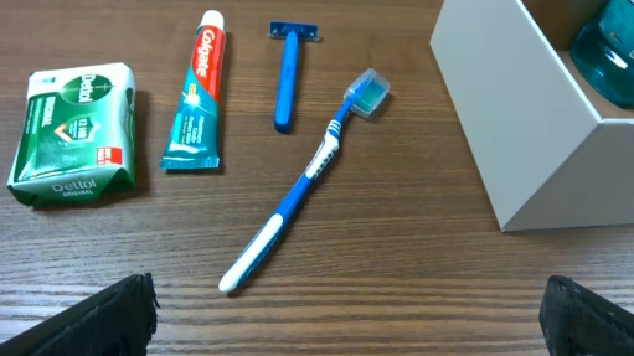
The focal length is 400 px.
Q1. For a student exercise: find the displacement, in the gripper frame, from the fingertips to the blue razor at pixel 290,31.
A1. 1.9 inches to the left / 0.7 inches up / 10.3 inches forward

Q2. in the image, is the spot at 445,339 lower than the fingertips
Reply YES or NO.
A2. YES

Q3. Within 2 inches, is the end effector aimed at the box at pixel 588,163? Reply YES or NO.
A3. NO

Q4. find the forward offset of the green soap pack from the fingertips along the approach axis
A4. 4.8 inches

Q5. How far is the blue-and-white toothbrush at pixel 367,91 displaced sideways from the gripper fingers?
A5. 0.5 inches to the right

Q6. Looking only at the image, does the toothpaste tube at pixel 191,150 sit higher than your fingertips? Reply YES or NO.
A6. YES

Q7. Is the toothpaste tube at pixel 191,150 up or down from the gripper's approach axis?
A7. down

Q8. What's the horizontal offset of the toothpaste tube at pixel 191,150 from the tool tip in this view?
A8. 3.8 inches to the left

